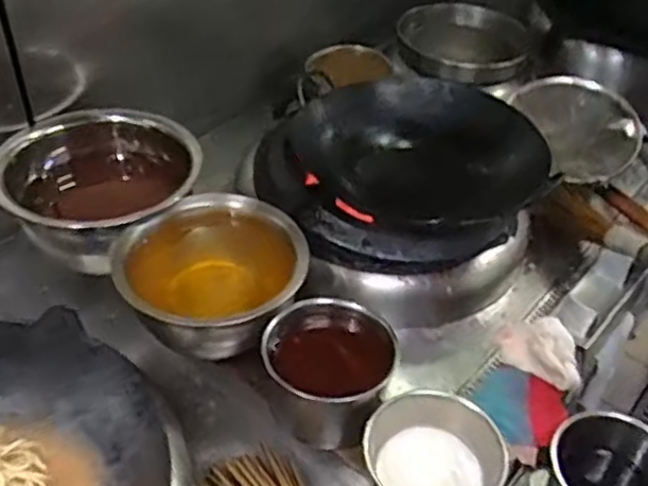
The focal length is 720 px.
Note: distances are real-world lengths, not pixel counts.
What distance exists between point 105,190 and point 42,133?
0.154 meters

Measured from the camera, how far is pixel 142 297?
3.215ft

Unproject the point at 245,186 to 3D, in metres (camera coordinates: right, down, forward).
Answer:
(-0.138, -0.100, 1.265)

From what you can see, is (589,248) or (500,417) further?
(589,248)

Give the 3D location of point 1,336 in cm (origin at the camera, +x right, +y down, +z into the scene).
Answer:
(-39.2, 11.4, 88.1)

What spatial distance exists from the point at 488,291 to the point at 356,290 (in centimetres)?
25.6

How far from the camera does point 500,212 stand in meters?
1.203

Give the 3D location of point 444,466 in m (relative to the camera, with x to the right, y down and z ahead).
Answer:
(0.150, 0.277, 0.887)

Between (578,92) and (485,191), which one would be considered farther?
(578,92)

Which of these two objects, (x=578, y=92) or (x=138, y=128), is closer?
(x=138, y=128)

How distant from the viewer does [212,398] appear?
1037 millimetres

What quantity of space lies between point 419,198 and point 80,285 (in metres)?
0.578

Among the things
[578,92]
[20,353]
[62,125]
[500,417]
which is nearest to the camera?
[20,353]

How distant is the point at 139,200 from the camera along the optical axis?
1.246 metres

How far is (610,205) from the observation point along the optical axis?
4.286 feet

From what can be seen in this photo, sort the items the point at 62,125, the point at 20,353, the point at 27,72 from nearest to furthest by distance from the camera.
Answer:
the point at 20,353, the point at 62,125, the point at 27,72

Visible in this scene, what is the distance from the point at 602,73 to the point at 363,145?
3.052 feet

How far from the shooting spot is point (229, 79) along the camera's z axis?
1.477 meters

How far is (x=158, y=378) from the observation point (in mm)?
1072

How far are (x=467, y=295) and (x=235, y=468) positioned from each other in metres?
0.555

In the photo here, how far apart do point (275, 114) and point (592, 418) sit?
88.6 centimetres

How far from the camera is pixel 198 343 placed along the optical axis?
3.296 ft

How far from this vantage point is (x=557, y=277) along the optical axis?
139.4cm
